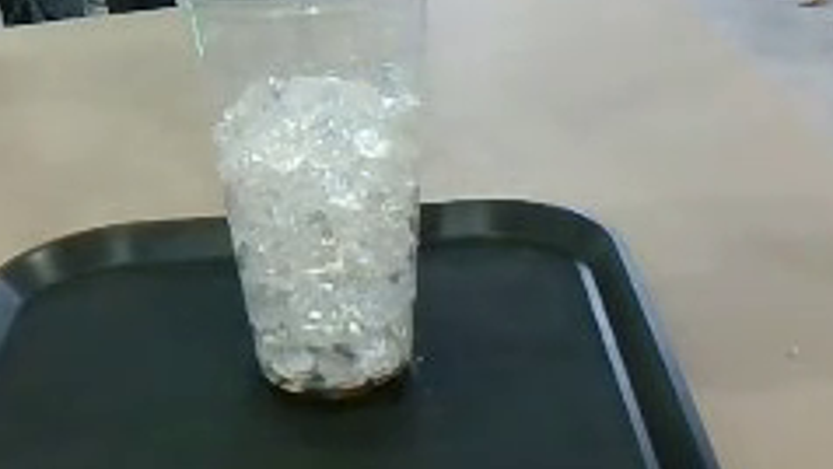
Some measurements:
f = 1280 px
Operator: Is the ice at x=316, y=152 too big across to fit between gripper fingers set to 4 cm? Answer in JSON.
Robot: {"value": true}
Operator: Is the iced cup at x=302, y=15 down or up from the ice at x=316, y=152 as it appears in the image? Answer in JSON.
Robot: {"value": "up"}
